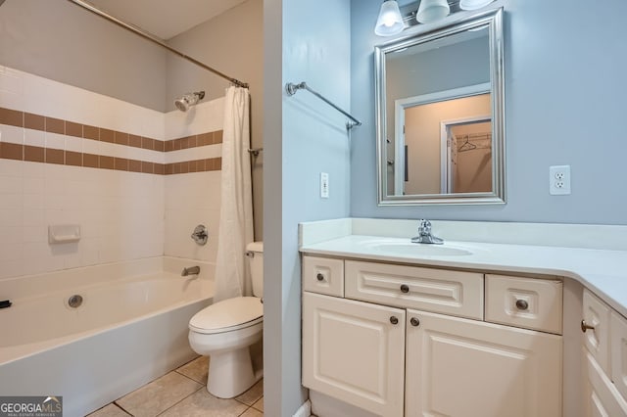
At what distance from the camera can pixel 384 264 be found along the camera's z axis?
3.47 ft

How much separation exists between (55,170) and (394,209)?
7.29 feet

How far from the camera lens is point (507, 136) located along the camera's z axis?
1308 mm

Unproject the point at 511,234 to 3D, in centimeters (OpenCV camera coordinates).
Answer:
(93, 12, 128)

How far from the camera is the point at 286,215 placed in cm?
115

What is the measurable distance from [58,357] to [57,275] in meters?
0.84

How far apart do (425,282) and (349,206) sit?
80 centimetres

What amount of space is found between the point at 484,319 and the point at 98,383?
1748 millimetres

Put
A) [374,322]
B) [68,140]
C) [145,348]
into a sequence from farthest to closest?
1. [68,140]
2. [145,348]
3. [374,322]

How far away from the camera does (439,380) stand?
3.16 feet

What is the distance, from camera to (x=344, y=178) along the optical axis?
1651 millimetres

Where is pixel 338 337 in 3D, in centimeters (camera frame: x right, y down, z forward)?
(11, 55, 115)

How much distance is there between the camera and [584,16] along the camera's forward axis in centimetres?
117

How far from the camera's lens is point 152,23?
2.25 metres

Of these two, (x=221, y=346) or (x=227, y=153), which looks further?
(x=227, y=153)

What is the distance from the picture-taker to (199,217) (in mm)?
2236

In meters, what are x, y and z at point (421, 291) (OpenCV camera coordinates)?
(0.40, 0.30, 1.00)

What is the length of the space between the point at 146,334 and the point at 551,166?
223 cm

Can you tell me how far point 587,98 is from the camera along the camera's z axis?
116 cm

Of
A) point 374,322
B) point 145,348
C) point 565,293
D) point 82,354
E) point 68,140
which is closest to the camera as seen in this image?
point 565,293

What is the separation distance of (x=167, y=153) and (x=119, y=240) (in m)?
0.84

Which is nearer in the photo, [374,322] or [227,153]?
[374,322]

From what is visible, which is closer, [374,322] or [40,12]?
[374,322]
